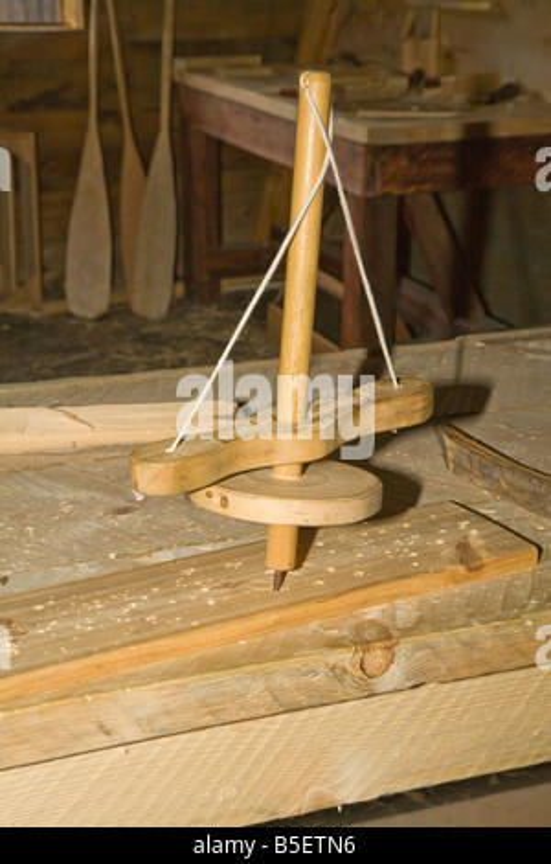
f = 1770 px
(1) Let me know the depth of the wooden drill shaft @ (300, 293).
(1) 93 centimeters (2) 52 centimeters (3) 292 centimeters (4) 164 centimeters
Solution: (4)
(2) Using depth, how far is the wooden drill shaft @ (300, 293) from the spot at pixel (44, 556)?
(1) 353 centimeters (2) 170 centimeters (3) 39 centimeters (4) 82 centimeters
Solution: (3)
(3) What's the distance from my viewpoint to the spot at pixel (342, 570)?
(1) 175 centimeters (2) 325 centimeters (3) 604 centimeters
Solution: (1)
(4) Of the two, the spot at pixel (43, 466) and the spot at pixel (98, 605), which one is farther back?
(1) the spot at pixel (98, 605) (2) the spot at pixel (43, 466)
Solution: (2)
(5) From where this photo was taken, how far away is the spot at pixel (44, 556)?
(1) 95 centimeters (2) 338 centimeters (3) 180 centimeters
Solution: (3)
